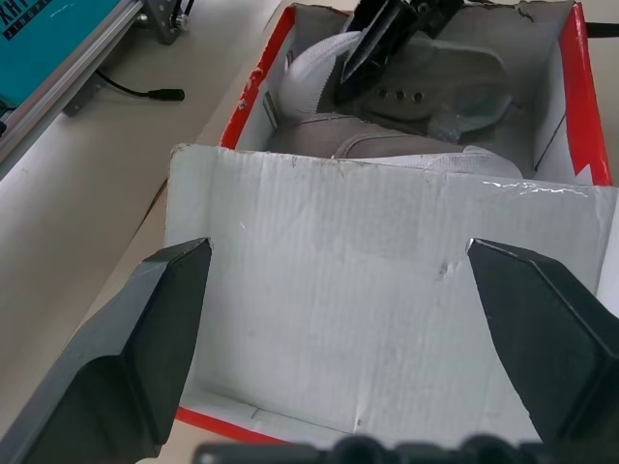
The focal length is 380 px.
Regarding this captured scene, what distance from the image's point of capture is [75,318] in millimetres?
275

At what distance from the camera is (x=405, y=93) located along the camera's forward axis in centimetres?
24.7

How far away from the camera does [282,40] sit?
0.263 meters

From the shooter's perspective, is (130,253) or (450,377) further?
(130,253)

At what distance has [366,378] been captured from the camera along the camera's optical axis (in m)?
0.184

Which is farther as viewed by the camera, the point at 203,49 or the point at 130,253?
the point at 203,49

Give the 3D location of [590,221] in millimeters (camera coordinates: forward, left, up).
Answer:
(156, -117, 5)

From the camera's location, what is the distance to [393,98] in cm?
24.9

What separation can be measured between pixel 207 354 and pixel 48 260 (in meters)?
0.187

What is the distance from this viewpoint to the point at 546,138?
234mm

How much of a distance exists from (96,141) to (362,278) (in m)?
0.308

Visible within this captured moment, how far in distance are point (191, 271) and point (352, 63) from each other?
200mm

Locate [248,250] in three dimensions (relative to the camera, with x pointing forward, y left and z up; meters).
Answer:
(0.194, 0.031, -0.009)

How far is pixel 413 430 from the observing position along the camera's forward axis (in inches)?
7.10

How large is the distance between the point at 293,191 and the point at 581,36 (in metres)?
0.182

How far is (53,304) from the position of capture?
11.16 inches

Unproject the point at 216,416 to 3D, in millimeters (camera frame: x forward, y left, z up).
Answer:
(194, 48, -94)

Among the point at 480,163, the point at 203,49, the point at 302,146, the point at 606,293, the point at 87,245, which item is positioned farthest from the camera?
the point at 203,49

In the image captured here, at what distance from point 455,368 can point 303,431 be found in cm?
8.2

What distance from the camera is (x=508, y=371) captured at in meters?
0.084

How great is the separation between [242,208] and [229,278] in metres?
0.037

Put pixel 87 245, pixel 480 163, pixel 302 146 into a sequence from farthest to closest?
pixel 87 245, pixel 302 146, pixel 480 163

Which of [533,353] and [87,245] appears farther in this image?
[87,245]
